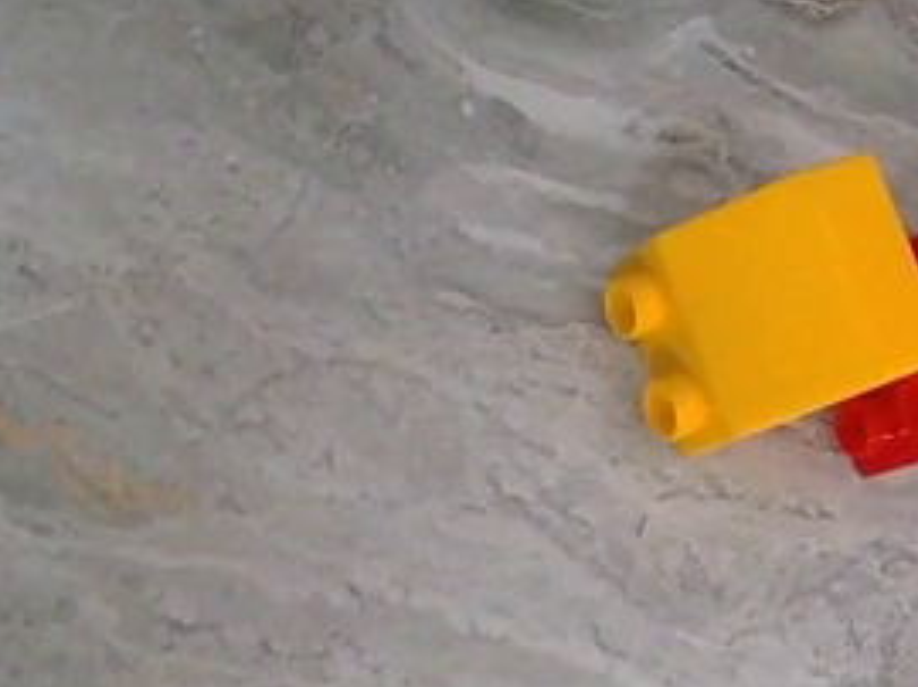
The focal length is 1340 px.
Reading the photo left to right like a line of English text, do you come to the yellow brick at pixel [776, 304] before or after the photo's centre?
=> After
In normalised coordinates running from -1 at the right edge to +1 at the left edge, is the yellow brick at pixel [776, 304]'s horizontal coordinate positive or negative?
=> Negative
